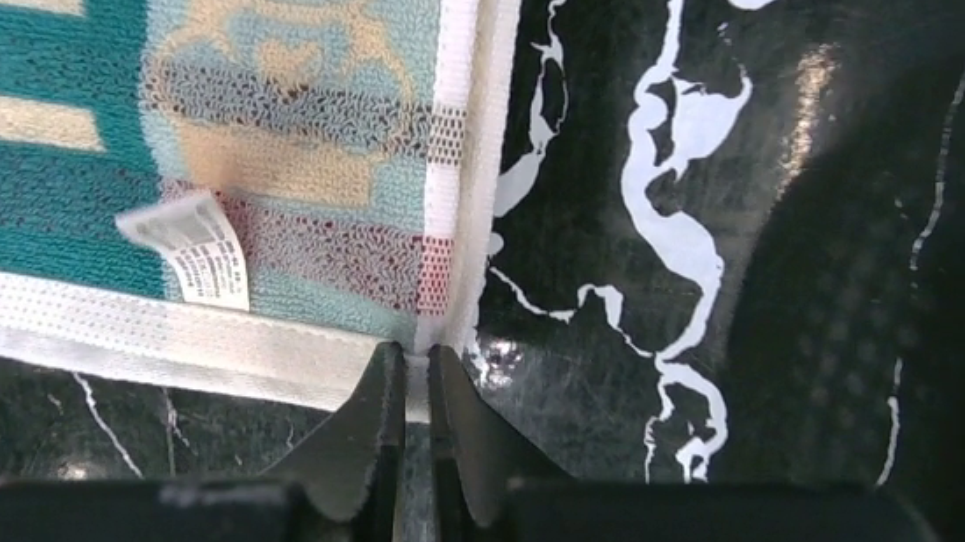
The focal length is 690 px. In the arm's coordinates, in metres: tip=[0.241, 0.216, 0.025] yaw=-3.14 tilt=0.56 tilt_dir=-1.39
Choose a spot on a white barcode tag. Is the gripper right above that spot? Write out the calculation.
White barcode tag: pixel (186, 230)
Spot straight below the gripper: (423, 343)
Gap right in the image: about -0.053 m
Gap up in the image: about 0.026 m
Image right, in the arm's axes = (cos(yaw), sin(yaw)) = (cos(-3.14), sin(-3.14)) = (-1.000, -0.002)
Image up, in the arm's axes = (-sin(yaw), cos(yaw)) = (0.002, -1.000)
Move = gap right * image right + gap up * image up = -0.053 * (-1.000, -0.002) + 0.026 * (0.002, -1.000) = (0.053, -0.026) m
Goal = tip + move = (0.241, 0.216) + (0.053, -0.026) = (0.294, 0.190) m
Length of the move = sqrt(0.053^2 + (-0.026)^2) = 0.059 m
Lined up (within 0.02 m)? 0.059 >= 0.02, so no
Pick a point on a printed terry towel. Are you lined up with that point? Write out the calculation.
Printed terry towel: pixel (109, 30)
Spot straight below the gripper: (423, 343)
Gap right in the image: about -0.064 m
Gap up in the image: about 0.069 m
Image right, in the arm's axes = (cos(yaw), sin(yaw)) = (cos(-3.14), sin(-3.14)) = (-1.000, -0.002)
Image up, in the arm's axes = (-sin(yaw), cos(yaw)) = (0.002, -1.000)
Move = gap right * image right + gap up * image up = -0.064 * (-1.000, -0.002) + 0.069 * (0.002, -1.000) = (0.064, -0.069) m
Goal = tip + move = (0.241, 0.216) + (0.064, -0.069) = (0.305, 0.147) m
Length of the move = sqrt(0.064^2 + (-0.069)^2) = 0.094 m
Lined up (within 0.02 m)? 0.094 >= 0.02, so no
